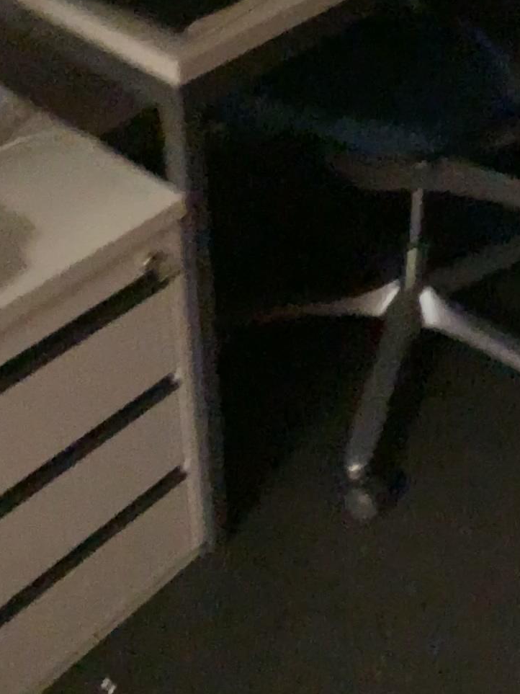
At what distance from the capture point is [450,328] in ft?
6.06

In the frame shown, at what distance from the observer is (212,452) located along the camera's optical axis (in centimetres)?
149

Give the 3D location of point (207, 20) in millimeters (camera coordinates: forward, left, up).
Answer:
(1106, 52, 316)

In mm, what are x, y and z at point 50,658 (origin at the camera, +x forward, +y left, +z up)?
(1454, 249, -372)

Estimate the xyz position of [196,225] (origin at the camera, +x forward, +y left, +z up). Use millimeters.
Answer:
(1251, 68, 131)

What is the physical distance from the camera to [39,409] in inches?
47.4

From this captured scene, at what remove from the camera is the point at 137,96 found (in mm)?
1184

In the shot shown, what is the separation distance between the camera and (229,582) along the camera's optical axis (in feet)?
5.16

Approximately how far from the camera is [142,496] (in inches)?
55.9

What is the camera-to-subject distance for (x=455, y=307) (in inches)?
73.7

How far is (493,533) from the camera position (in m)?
1.61

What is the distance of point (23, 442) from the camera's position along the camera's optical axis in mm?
1212

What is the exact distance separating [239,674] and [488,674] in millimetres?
308
